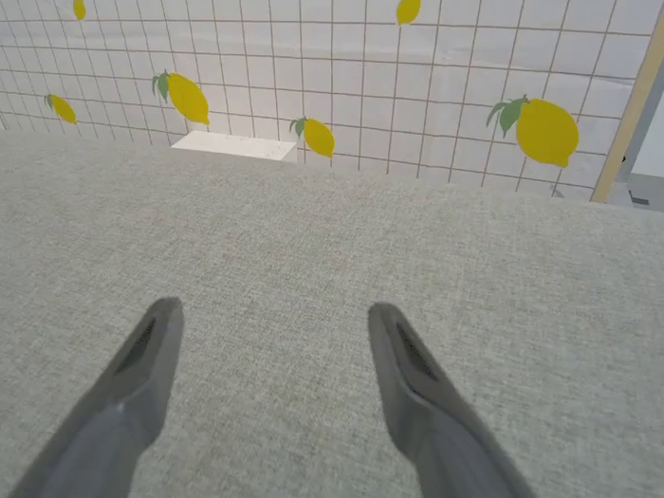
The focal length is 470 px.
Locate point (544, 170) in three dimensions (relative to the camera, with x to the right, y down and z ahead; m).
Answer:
(0.304, -0.112, 0.732)

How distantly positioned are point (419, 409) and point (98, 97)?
1.029m

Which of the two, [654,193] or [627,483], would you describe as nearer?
[627,483]

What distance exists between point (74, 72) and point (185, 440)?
100.3 centimetres

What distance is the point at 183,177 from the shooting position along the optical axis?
0.875 feet

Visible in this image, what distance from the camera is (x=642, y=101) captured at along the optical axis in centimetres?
64.7

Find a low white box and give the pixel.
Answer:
(233,147)

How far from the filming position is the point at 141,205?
0.236 m

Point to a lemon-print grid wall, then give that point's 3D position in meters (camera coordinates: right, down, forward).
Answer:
[313,45], at (-0.028, -0.309, 0.729)

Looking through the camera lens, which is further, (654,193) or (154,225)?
(654,193)

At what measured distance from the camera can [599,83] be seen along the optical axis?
648mm

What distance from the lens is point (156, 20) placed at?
78.1cm

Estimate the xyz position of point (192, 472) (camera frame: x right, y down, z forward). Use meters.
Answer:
(-0.037, 0.060, 0.119)

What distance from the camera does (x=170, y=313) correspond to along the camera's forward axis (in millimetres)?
101

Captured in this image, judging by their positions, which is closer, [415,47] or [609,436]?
[609,436]

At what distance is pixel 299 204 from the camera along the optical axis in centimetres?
24.1

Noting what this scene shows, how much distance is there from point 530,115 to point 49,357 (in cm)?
69.4

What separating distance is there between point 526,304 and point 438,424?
0.378ft

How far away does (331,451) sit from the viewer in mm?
127
